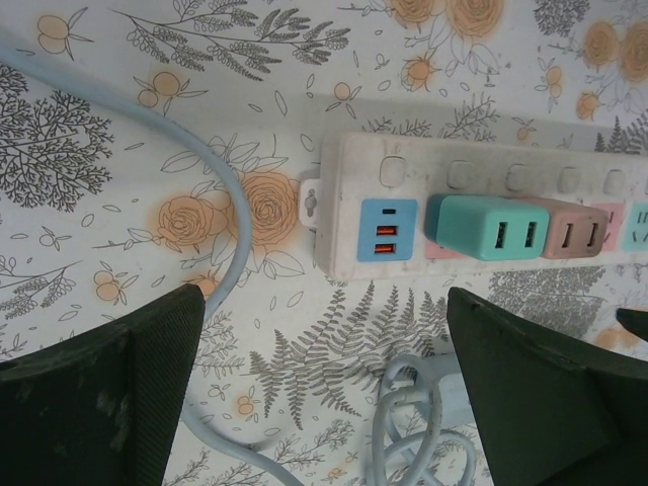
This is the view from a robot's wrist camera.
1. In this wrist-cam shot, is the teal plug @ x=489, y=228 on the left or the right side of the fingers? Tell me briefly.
It's right for the teal plug @ x=489, y=228.
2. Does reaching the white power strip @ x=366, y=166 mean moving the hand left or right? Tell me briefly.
Looks like right.
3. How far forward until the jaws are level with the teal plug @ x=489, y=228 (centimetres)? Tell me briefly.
It's 3.9 cm.
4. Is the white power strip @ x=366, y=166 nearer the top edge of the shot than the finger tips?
Yes.
